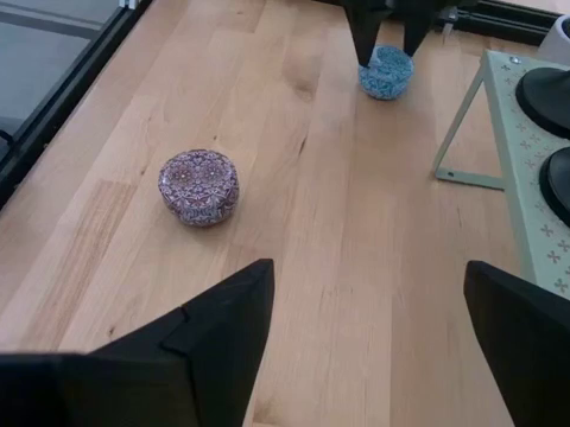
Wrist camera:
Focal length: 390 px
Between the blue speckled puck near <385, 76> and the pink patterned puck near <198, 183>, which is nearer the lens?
the pink patterned puck
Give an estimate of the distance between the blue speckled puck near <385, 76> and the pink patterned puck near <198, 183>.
approximately 241 mm
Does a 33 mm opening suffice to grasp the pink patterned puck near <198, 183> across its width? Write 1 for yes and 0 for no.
0
